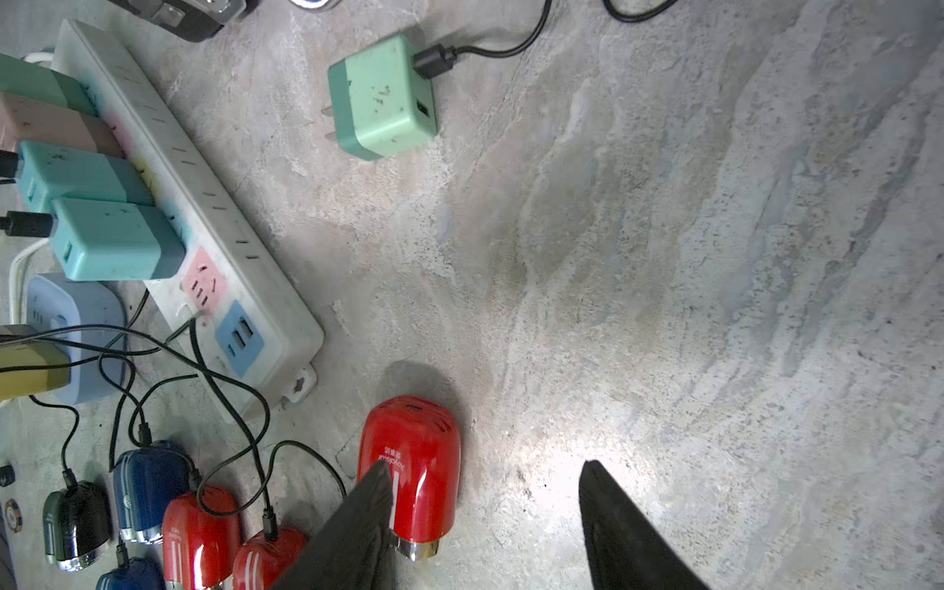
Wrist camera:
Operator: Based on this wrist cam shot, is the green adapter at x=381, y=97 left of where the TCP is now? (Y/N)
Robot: Y
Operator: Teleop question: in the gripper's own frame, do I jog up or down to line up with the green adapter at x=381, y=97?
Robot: The gripper should go up.
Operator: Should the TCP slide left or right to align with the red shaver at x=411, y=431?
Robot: The answer is left.
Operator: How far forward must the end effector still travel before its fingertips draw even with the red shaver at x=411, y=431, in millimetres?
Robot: Roughly 54 millimetres ahead of the tips.
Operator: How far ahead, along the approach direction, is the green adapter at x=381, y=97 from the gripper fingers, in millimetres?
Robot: 117 millimetres more.
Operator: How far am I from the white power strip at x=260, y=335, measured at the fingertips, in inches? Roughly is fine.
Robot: About 6 inches straight-line.
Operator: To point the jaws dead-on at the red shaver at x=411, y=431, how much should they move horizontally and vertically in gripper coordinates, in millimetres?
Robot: It's 35 millimetres to the left and 42 millimetres down in the gripper's frame.
